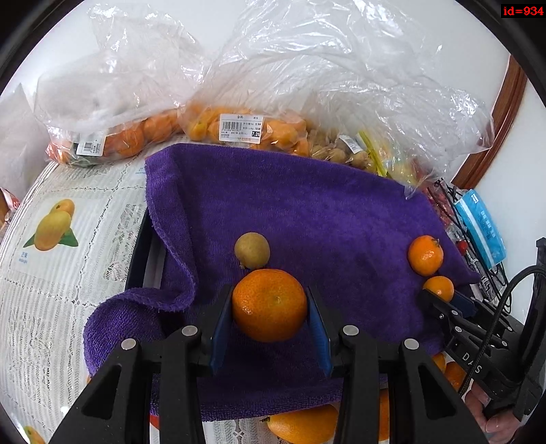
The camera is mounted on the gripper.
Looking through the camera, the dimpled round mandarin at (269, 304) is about 3.7 inches away.
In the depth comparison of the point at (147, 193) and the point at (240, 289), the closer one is the point at (240, 289).
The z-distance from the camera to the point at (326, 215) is 8.2 inches.
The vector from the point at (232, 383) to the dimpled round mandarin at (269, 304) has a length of 2.2 inches.
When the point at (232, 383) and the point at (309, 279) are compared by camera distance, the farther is the point at (309, 279).
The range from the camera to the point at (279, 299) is 3.8 inches.
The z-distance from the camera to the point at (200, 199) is 7.0 inches.
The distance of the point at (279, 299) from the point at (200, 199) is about 4.8 inches.
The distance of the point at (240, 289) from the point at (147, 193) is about 3.8 inches.
